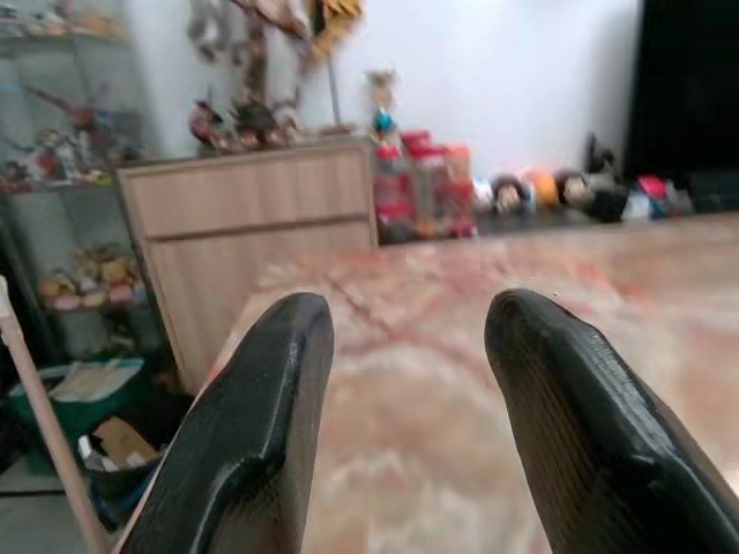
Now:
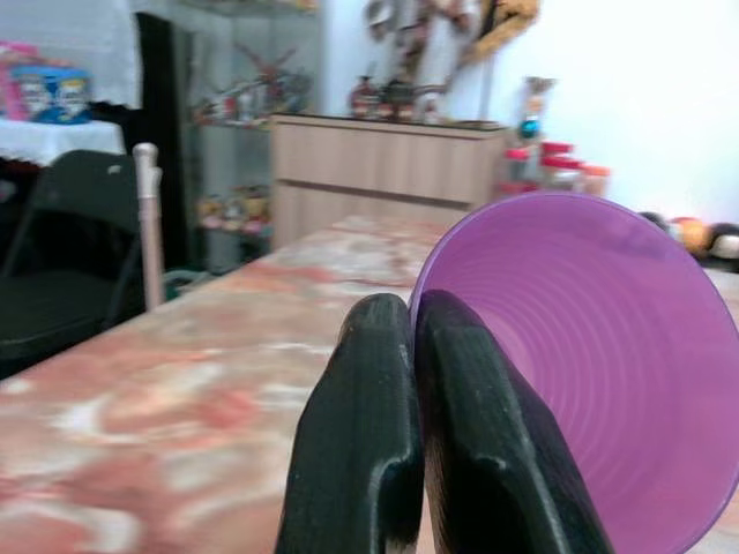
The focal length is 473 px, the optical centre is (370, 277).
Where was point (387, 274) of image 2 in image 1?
[362, 327]
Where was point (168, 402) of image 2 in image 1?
out of view
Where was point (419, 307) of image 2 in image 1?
on the gripper
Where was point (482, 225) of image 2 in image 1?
moved
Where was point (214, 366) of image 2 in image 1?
hidden
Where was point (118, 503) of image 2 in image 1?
out of view
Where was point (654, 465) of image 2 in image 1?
out of view
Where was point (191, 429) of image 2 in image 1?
out of view
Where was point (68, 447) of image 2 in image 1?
out of view
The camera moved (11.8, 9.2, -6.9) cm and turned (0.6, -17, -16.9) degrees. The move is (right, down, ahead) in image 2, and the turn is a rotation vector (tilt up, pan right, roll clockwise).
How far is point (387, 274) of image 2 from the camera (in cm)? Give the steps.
Same point in image 1: (362, 327)
Lens distortion: small
With the camera's turn undone = (362, 327) rotated by (-0.6, 17, 16.9) degrees = (488, 350)
Disparity in x = 488 - 387 = 101 px
Pixels from centre = 488 - 370 = 118 px
Depth = (focal length * move right - pixels from centre * move ahead) / disparity = (473 * 11.8 - 118 * (-6.9)) / 101 = (5581.4 - (-814.2)) / 101 = 6395.6 / 101 = 63.3 cm
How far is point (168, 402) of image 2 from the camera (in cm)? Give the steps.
Same point in image 1: out of view, so can't triangulate
Depth: about 34.4 cm
